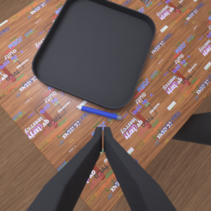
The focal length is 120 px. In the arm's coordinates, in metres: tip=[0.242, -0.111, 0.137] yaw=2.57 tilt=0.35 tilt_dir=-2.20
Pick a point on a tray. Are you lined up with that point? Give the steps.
Tray: pixel (95, 52)
Going straight down, the gripper lands at: (102, 131)
Gap right in the image ≈ -0.019 m
Gap up in the image ≈ 0.201 m
Image right, in the arm's axes = (cos(yaw), sin(yaw)) = (cos(2.57), sin(2.57)) = (-0.841, 0.541)
Image up, in the arm's axes = (-sin(yaw), cos(yaw)) = (-0.541, -0.841)
Move = gap right × image right + gap up × image up = -0.019 × (-0.841, 0.541) + 0.201 × (-0.541, -0.841) = (-0.093, -0.179) m
Goal = tip + move = (0.242, -0.111) + (-0.093, -0.179) = (0.149, -0.290) m
Distance to move = √((-0.093)² + (-0.179)²) = 0.202 m
Lined up (within 0.02 m)? 0.202 ≥ 0.02, so no
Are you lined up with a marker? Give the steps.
Marker: pixel (100, 112)
Going straight down, the gripper lands at: (102, 131)
Gap right in the image ≈ -0.005 m
Gap up in the image ≈ 0.041 m
Image right, in the arm's axes = (cos(yaw), sin(yaw)) = (cos(2.57), sin(2.57)) = (-0.841, 0.541)
Image up, in the arm's axes = (-sin(yaw), cos(yaw)) = (-0.541, -0.841)
Move = gap right × image right + gap up × image up = -0.005 × (-0.841, 0.541) + 0.041 × (-0.541, -0.841) = (-0.018, -0.037) m
Goal = tip + move = (0.242, -0.111) + (-0.018, -0.037) = (0.224, -0.148) m
Distance to move = √((-0.018)² + (-0.037)²) = 0.041 m
Lined up (within 0.02 m)? 0.041 ≥ 0.02, so no
